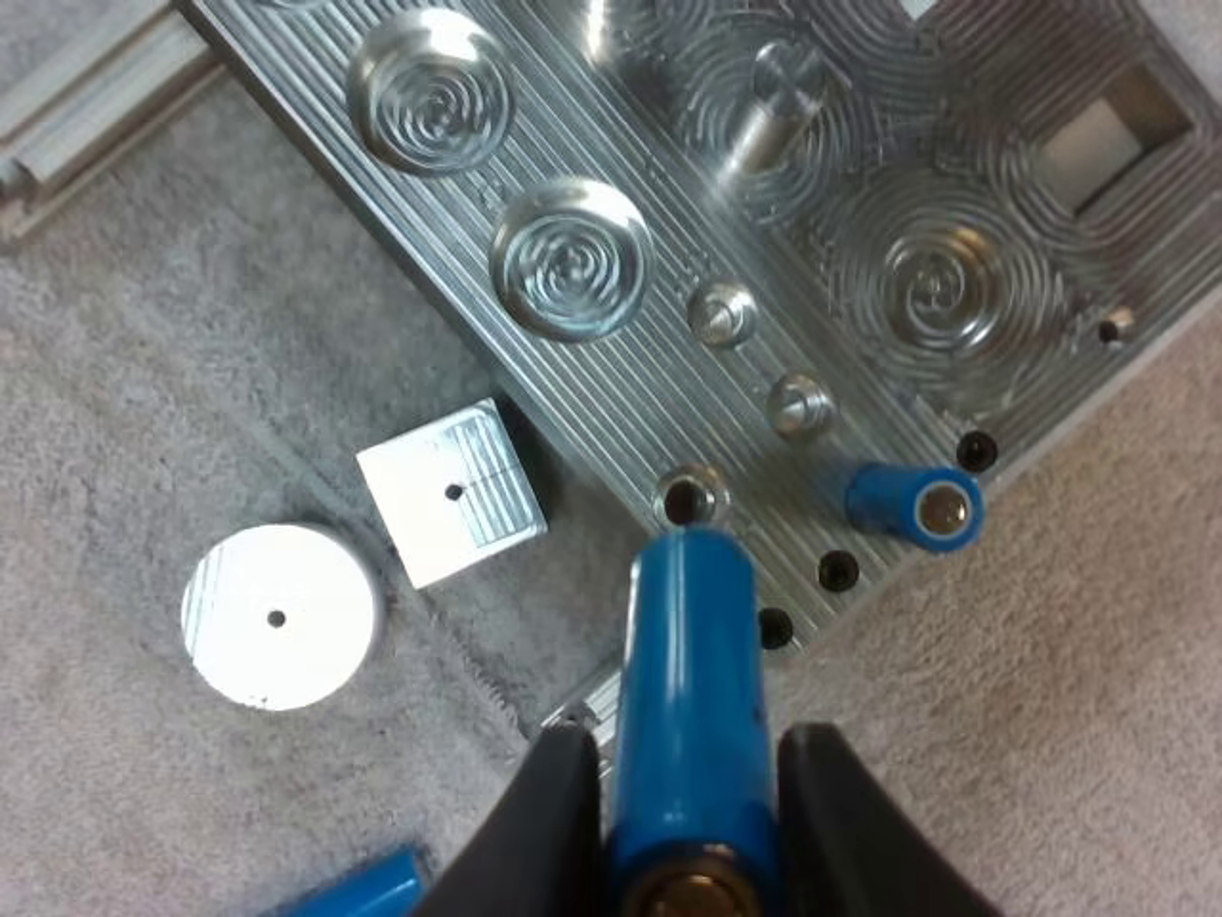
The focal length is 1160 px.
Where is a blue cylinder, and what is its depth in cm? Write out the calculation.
Location: (930, 507)
Edge pixels: (913, 542), (917, 468)
Span in the image = √((917 - 913)² + (542 - 468)²) = 74 px
True span ≈ 1.7 cm
Depth = focal length · true span / span in the image = 1160 · 1.7 / 74 = 26.6 cm
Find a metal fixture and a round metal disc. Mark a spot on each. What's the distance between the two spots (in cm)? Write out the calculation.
Metal fixture: at (447, 482), depth ≈ 31.1 cm
Round metal disc: at (281, 606), depth ≈ 31.0 cm
Offset in the image plane ≈ 5.5 cm
Depth offset = 31.1 - 31.0 = 0.1 cm
Straight-line distance = √(offset in the image plane² + depth offset²) = √(5.5² + 0.1²) = 5.5 cm
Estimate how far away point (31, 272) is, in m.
0.33
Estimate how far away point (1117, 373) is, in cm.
29.6
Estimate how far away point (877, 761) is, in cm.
35.2
